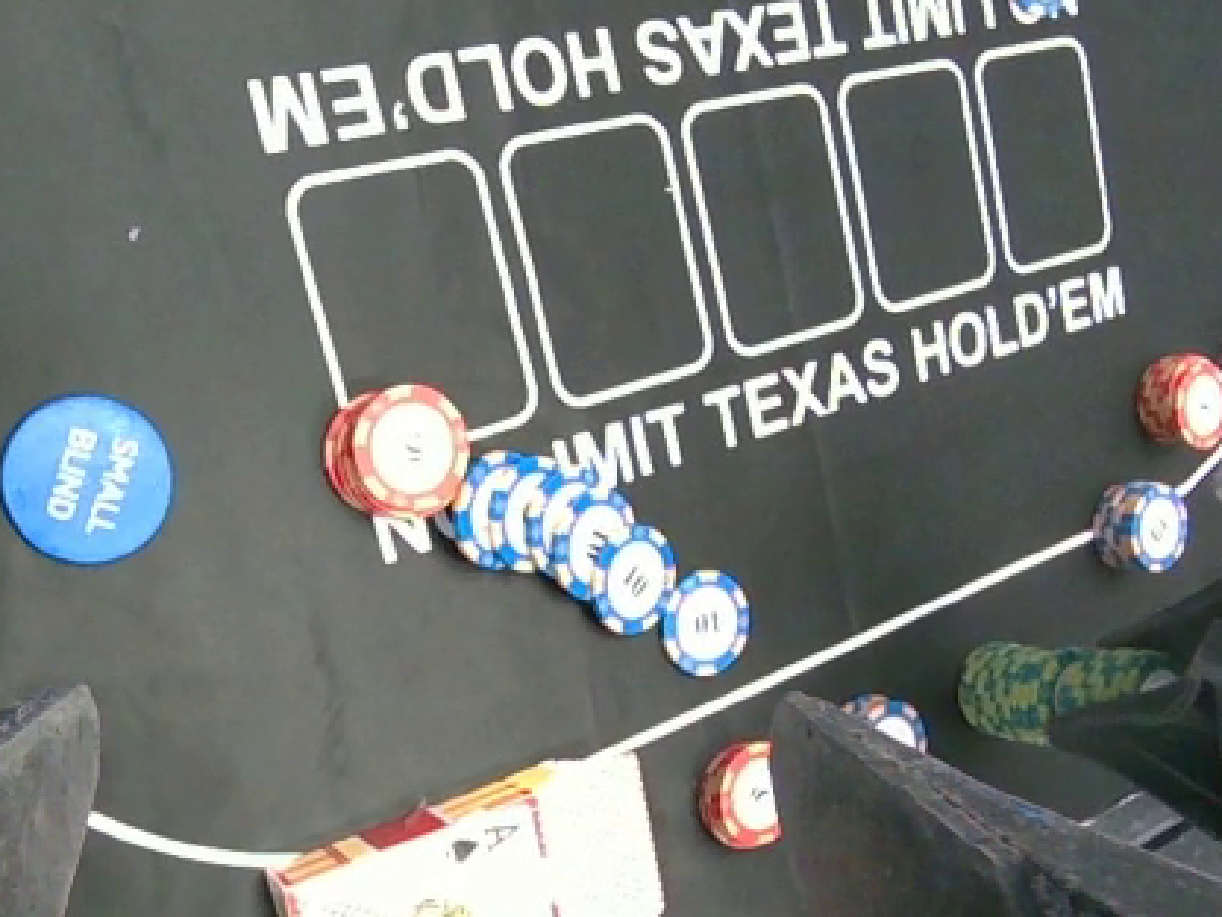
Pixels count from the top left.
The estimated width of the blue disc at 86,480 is 48 millimetres.
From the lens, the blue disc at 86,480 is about 335 millimetres away.
